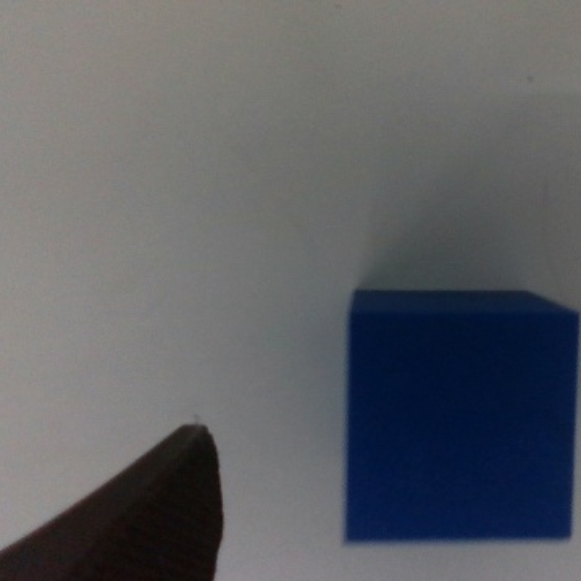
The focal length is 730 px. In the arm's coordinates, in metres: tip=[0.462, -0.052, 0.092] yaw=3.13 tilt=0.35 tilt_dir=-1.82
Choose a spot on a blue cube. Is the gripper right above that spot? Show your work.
Blue cube: pixel (462, 413)
Where the gripper would land: (417, 448)
Gap right in the picture ≈ 0.010 m
Gap up in the picture ≈ 0.007 m
Picture right, in the arm's axes = (cos(yaw), sin(yaw)) = (cos(3.13), sin(3.13)) = (-1.000, 0.012)
Picture up, in the arm's axes = (-sin(yaw), cos(yaw)) = (-0.012, -1.000)
Move = gap right * picture right + gap up * picture up = 0.010 * (-1.000, 0.012) + 0.007 * (-0.012, -1.000) = (-0.010, -0.007) m
New position = tip + move = (0.462, -0.052) + (-0.010, -0.007) = (0.452, -0.059) m
Length of the move = sqrt((-0.010)^2 + (-0.007)^2) = 0.012 m
Lined up (within 0.02 m)? 0.012 < 0.02, so yes
